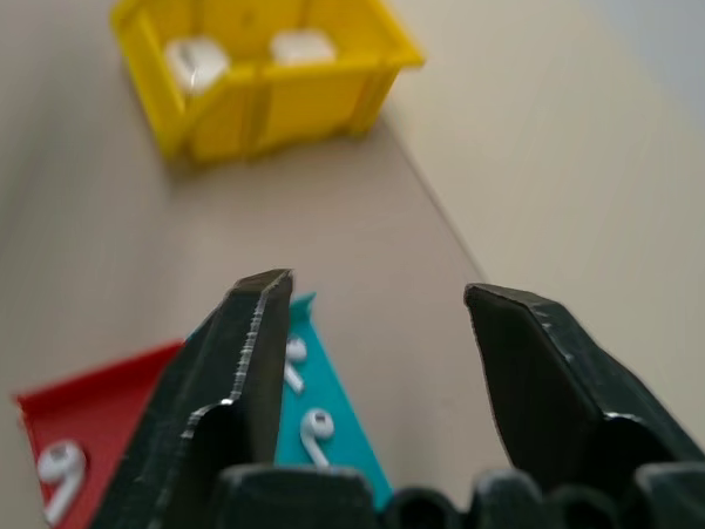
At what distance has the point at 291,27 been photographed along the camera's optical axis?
0.349 metres

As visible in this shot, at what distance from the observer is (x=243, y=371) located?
62 millimetres

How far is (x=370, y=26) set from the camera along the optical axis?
0.328m

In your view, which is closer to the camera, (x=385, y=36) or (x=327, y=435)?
(x=327, y=435)

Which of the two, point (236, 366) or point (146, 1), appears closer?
point (236, 366)

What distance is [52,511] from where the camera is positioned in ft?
0.625

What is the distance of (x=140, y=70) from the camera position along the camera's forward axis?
0.290m

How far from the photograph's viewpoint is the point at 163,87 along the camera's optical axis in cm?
26.9

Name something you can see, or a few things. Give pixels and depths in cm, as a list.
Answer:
- bin [259, 99]: 25.7 cm

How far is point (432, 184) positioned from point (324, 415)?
204 mm

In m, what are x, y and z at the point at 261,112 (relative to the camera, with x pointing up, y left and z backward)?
(0.088, 0.052, -0.265)

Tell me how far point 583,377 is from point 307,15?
1.170 feet

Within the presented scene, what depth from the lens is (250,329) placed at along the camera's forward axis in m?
0.068

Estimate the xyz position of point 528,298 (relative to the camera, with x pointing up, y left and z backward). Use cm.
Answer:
(-0.6, -3.1, -8.1)

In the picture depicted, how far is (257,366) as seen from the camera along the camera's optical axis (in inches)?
2.61

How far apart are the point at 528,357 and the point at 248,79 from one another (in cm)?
21.3

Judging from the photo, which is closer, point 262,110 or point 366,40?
point 262,110
